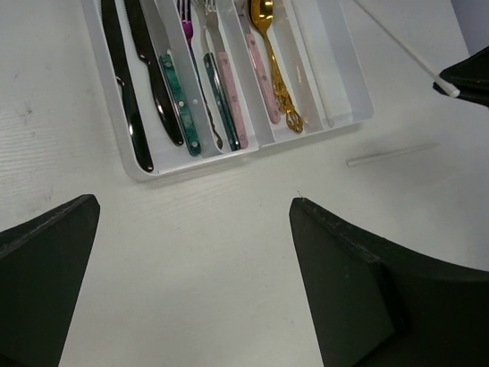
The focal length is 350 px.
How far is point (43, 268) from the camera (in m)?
0.10
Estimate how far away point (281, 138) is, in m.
0.44
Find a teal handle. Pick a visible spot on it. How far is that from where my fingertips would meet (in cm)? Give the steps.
Where the fingertips would meet: at (194, 203), depth ~ 14.9 cm
Teal handle: at (186, 120), depth ~ 37.7 cm
Forward = object depth - fingertip depth = 37.7 - 14.9 = 22.8 cm
Right of the fingertips ~ -1.7 cm
Down from the fingertips ~ -6.4 cm
Distance = sqrt(forward**2 + right**2 + down**2) = sqrt(22.8**2 + (-1.7)**2 + (-6.4)**2) = 23.7 cm
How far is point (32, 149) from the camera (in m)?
0.31
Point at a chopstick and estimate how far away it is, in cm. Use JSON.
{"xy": [452, 91], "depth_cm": 29.6}
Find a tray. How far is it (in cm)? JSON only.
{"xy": [309, 33], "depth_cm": 49.7}
